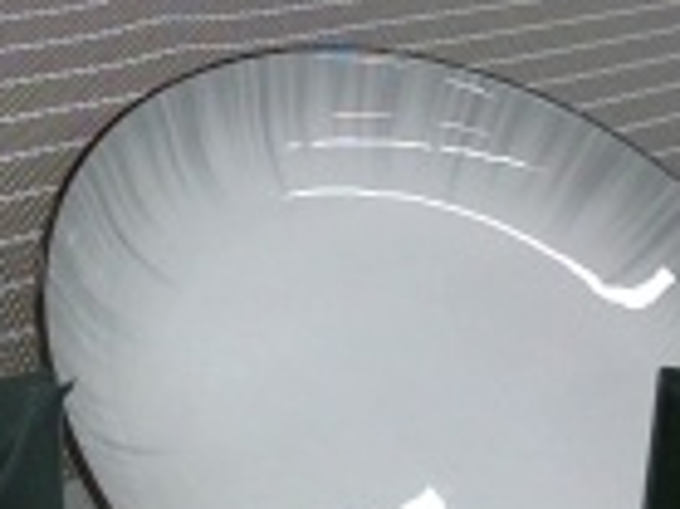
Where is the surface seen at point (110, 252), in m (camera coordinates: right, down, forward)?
(-0.049, 0.000, 0.226)

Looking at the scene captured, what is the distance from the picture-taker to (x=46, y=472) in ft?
0.300

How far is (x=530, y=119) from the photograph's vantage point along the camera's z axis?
0.950ft

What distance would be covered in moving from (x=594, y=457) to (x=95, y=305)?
12.4 centimetres

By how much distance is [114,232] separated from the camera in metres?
0.228

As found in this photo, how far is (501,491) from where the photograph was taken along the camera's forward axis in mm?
241

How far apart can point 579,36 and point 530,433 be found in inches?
7.13

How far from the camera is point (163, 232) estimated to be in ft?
0.797

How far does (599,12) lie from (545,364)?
181 mm

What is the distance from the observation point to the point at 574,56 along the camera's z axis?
378mm

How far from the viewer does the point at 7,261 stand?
0.799ft

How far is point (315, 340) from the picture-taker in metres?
0.250

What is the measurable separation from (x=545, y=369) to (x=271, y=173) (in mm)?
84

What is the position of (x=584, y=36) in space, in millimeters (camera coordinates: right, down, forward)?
(85, -75, 389)

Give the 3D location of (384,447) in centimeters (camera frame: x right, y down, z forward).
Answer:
(1.0, 4.4, 23.8)

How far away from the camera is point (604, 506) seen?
0.247 metres

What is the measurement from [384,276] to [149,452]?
0.085m
